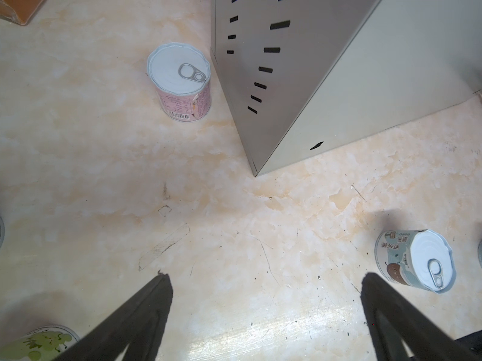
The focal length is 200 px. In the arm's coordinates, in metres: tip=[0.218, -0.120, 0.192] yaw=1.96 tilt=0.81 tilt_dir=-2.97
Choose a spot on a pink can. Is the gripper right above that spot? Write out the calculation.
Pink can: at (177, 65)
Spot straight below the gripper: (231, 260)
Gap right in the image: about -0.081 m
Gap up in the image: about 0.219 m
Image right, in the arm's axes = (cos(yaw), sin(yaw)) = (cos(1.96), sin(1.96)) = (-0.379, 0.925)
Image up, in the arm's axes = (-sin(yaw), cos(yaw)) = (-0.925, -0.379)
Move = gap right * image right + gap up * image up = -0.081 * (-0.379, 0.925) + 0.219 * (-0.925, -0.379) = (-0.172, -0.158) m
Target = tip + move = (0.218, -0.120) + (-0.172, -0.158) = (0.046, -0.278) m
Distance to move = sqrt((-0.172)^2 + (-0.158)^2) = 0.234 m
Lined up (within 0.02 m)? 0.234 >= 0.02, so no
